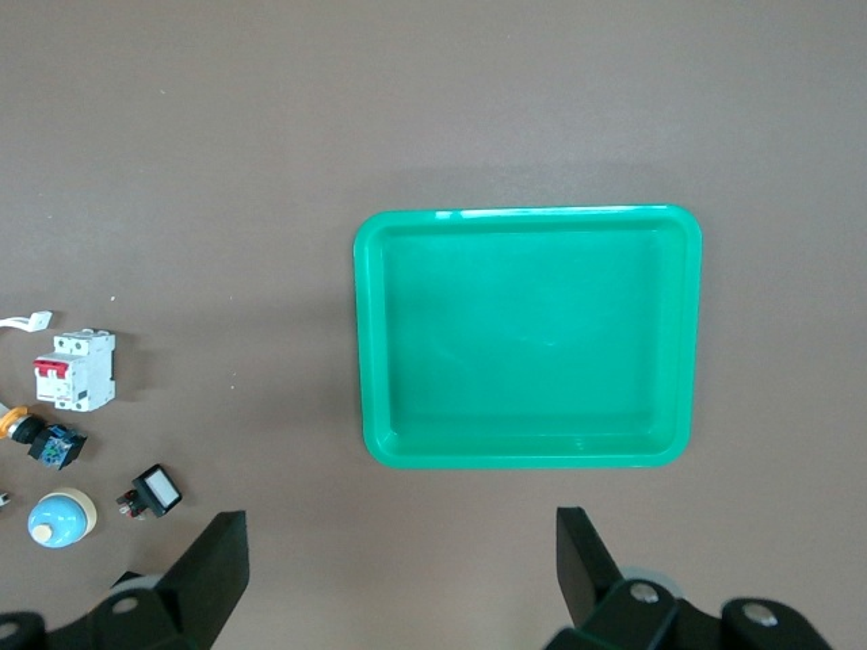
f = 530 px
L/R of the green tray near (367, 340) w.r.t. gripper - Left
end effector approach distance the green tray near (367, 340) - 367 millimetres
